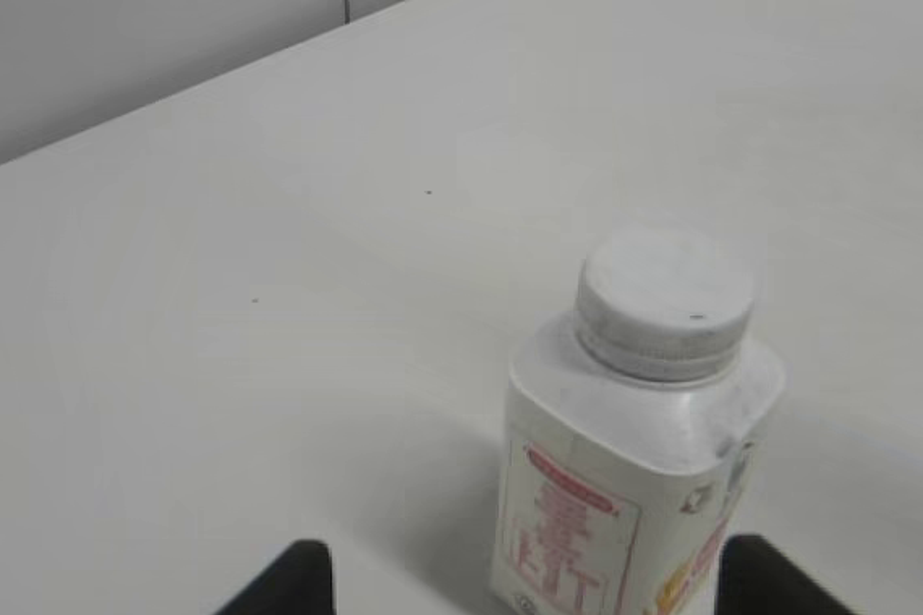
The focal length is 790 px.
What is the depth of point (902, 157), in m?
0.454
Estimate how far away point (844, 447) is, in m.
0.296
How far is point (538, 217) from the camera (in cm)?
38.9
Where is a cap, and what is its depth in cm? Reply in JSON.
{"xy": [664, 303], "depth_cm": 15.8}
